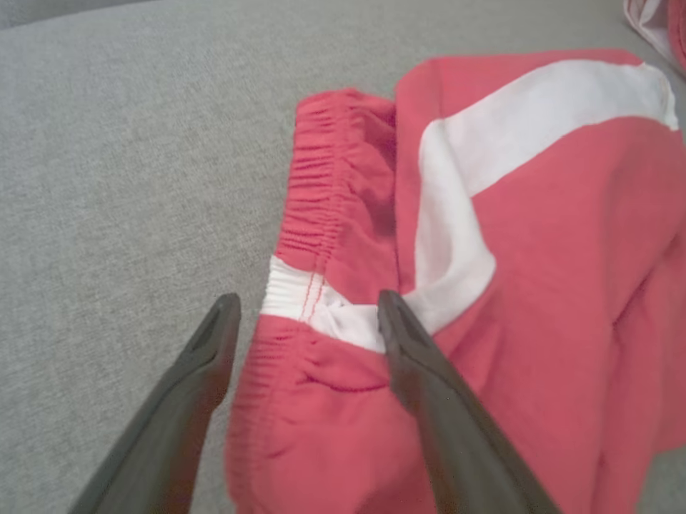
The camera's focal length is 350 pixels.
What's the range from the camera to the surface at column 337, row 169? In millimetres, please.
approx. 116 mm
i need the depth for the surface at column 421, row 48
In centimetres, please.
approx. 22.8 cm
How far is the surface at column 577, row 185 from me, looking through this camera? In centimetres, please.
approx. 12.5 cm
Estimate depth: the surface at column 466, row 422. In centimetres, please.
approx. 6.5 cm
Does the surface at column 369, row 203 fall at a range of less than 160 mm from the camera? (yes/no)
yes
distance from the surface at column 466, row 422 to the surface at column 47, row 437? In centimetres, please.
approx. 12.1 cm
